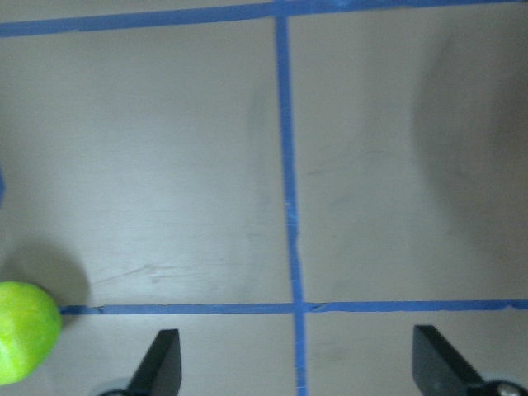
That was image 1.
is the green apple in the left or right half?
left
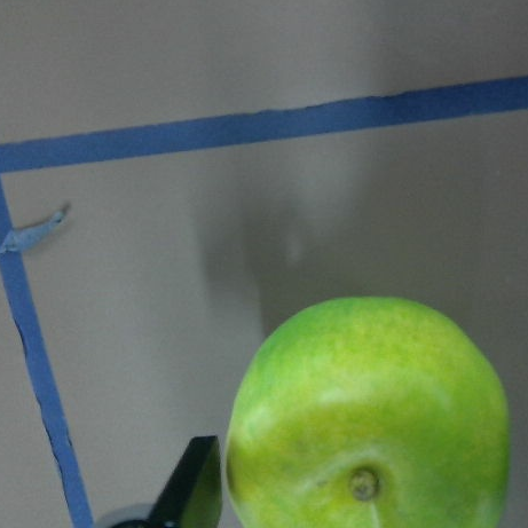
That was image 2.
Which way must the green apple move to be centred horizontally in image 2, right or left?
left
